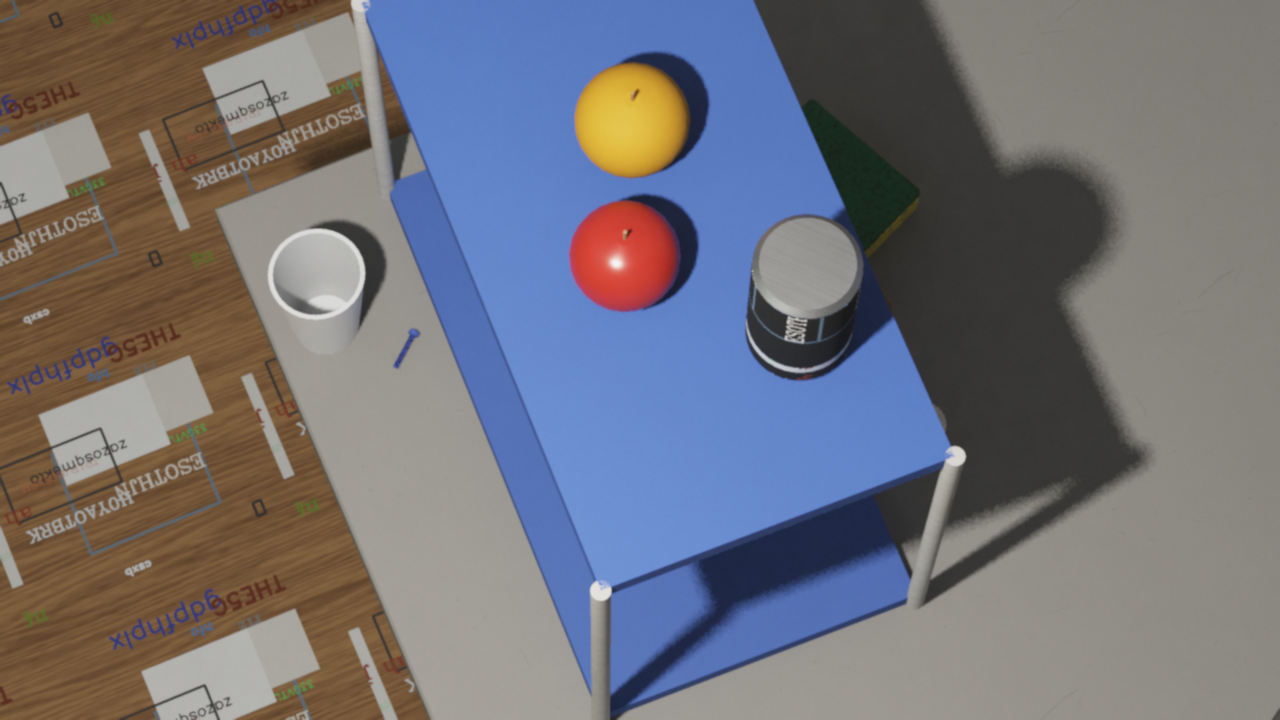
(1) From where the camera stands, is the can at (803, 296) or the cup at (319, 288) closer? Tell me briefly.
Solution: The can is in front.
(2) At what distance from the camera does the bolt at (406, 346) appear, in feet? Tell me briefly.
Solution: 9.1 ft.
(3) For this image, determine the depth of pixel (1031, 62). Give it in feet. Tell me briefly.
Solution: I'd say 9.4 ft.
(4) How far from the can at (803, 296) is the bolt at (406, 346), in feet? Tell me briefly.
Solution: Approximately 1.7 ft.
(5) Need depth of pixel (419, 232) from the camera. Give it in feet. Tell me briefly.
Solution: That's 9.1 ft.
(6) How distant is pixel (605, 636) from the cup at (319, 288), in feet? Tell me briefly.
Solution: About 1.4 ft apart.
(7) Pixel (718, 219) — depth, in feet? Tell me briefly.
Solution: Around 8.1 ft.
